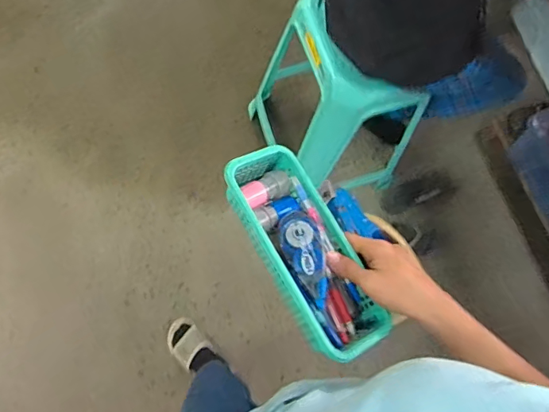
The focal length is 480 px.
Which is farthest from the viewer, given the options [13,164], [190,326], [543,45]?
[13,164]

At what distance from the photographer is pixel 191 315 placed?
60.11 inches

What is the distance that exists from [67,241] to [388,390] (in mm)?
1476

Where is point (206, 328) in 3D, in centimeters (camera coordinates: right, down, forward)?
(-21.7, 39.0, 153.0)

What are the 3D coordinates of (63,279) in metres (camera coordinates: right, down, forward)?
(-0.689, 0.240, 1.554)

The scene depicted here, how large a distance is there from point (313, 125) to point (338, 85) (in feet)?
0.458

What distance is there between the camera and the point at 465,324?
46.8cm

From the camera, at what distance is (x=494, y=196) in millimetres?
1837

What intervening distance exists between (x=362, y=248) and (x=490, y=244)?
150.3 centimetres

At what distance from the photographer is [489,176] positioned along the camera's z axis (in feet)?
6.020

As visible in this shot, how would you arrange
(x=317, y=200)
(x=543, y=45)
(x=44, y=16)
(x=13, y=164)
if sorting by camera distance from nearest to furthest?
(x=317, y=200), (x=543, y=45), (x=13, y=164), (x=44, y=16)

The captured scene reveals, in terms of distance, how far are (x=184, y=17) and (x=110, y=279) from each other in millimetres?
1045

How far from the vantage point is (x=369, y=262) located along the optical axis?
51.1cm

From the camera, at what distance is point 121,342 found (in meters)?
1.516

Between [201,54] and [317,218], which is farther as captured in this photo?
[201,54]

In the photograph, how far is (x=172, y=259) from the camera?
1.567 metres

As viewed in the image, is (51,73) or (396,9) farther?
(51,73)

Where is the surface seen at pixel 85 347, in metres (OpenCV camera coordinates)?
(-0.602, 0.449, 1.514)

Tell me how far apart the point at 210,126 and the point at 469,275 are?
1.111 m

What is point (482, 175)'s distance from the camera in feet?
6.008

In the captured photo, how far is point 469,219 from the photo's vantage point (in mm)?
1843

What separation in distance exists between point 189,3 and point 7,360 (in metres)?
1.434

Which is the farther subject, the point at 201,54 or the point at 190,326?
the point at 201,54
